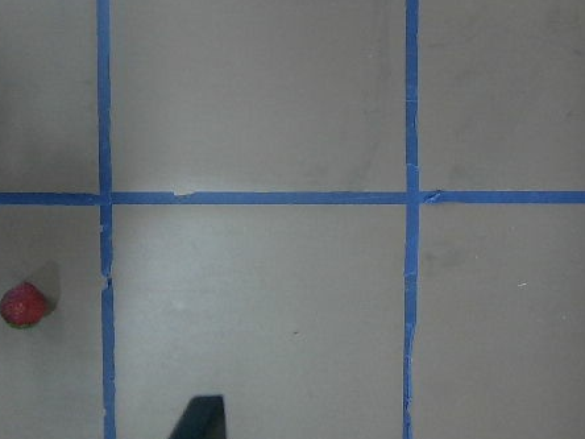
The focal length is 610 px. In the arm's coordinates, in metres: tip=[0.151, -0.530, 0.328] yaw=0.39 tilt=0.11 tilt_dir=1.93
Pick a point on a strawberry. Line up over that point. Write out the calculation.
Strawberry: at (24, 303)
Where the gripper would land: (380, 261)
Gap right in the image: about -0.274 m
Gap up in the image: about -0.024 m
Image right, in the arm's axes = (cos(yaw), sin(yaw)) = (cos(0.39), sin(0.39)) = (0.925, 0.380)
Image up, in the arm's axes = (-sin(yaw), cos(yaw)) = (-0.380, 0.925)
Move = gap right * image right + gap up * image up = -0.274 * (0.925, 0.380) + (-0.024) * (-0.380, 0.925) = (-0.244, -0.126) m
Target = tip + move = (0.151, -0.530) + (-0.244, -0.126) = (-0.093, -0.656) m
Length of the move = sqrt((-0.244)^2 + (-0.126)^2) = 0.275 m
Lined up already (within 0.02 m)? 0.275 >= 0.02, so no
